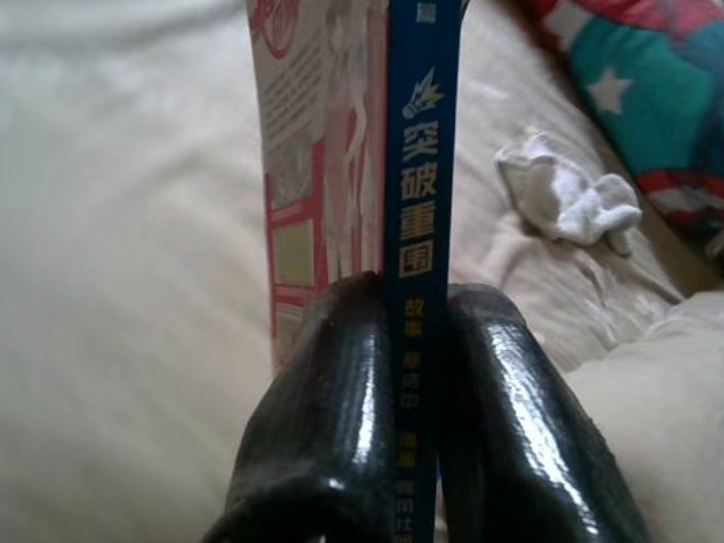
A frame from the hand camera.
Which of the white cloth at (x=567, y=195) and the point at (x=79, y=235) is at the greater distance from the camera? The white cloth at (x=567, y=195)
How far does the camera sit from the point at (x=314, y=212)? 17.4 cm
Camera distance of the point at (x=481, y=37)? 70.3 cm
As seen in the photo, which lies farther from the camera: the point at (x=653, y=347) or the point at (x=23, y=408)? The point at (x=653, y=347)
How far off is the point at (x=262, y=96) from whoever took this picture? 20.5 cm
Where along the depth axis is the point at (x=127, y=187), counting from the camera? 29.5 cm
